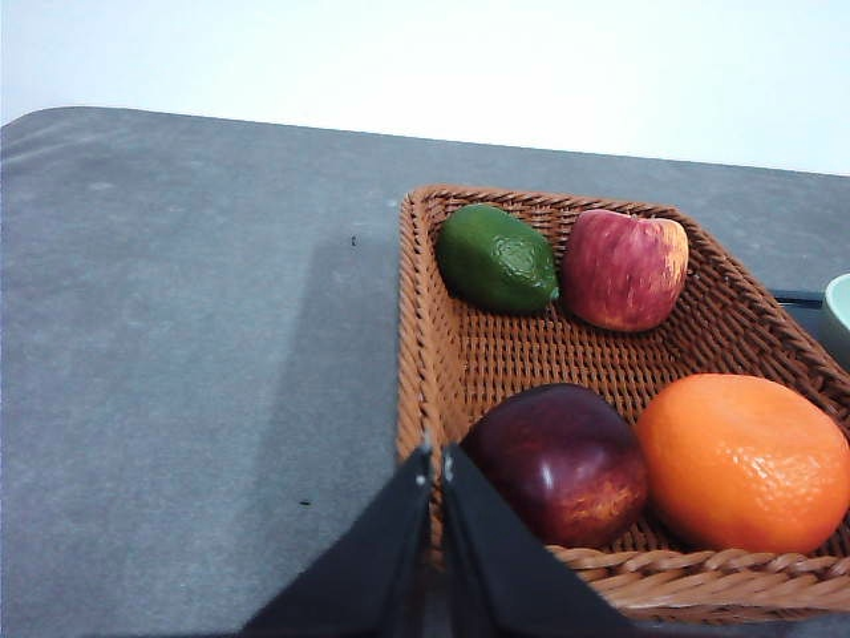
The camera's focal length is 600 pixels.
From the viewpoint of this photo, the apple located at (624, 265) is 332 millimeters away.
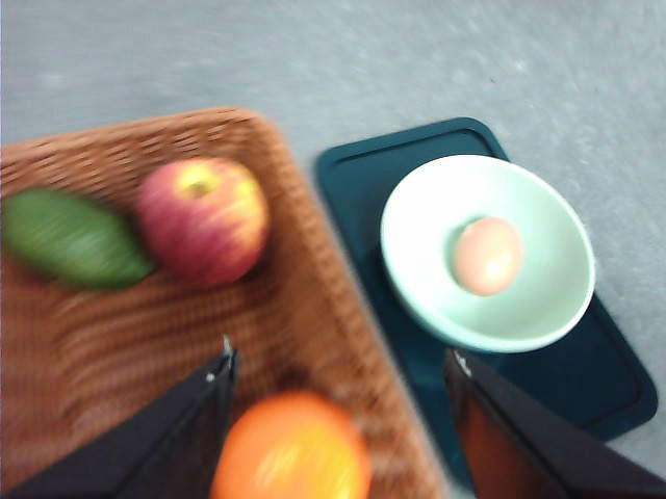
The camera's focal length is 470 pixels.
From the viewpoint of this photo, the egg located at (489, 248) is 353 millimeters away.
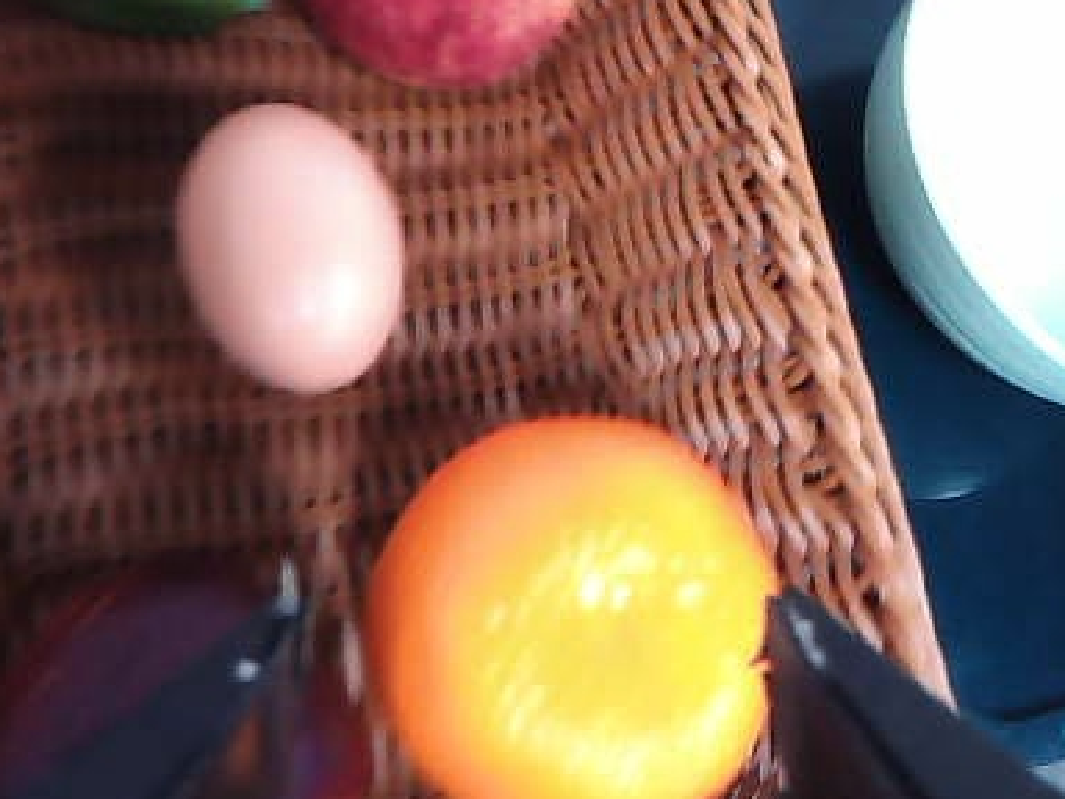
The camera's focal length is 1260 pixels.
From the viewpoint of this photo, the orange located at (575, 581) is 217 millimeters away.
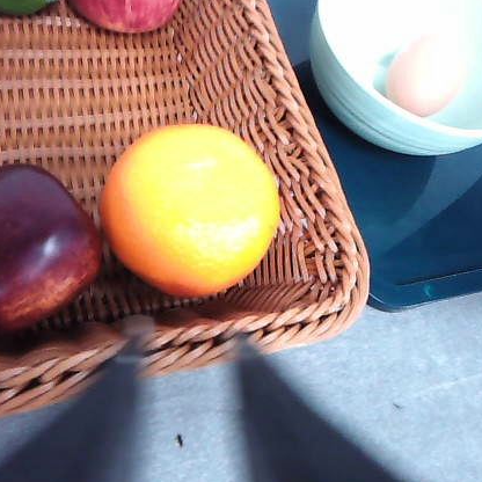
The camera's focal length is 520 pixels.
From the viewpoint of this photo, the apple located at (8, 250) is 181 millimeters away.
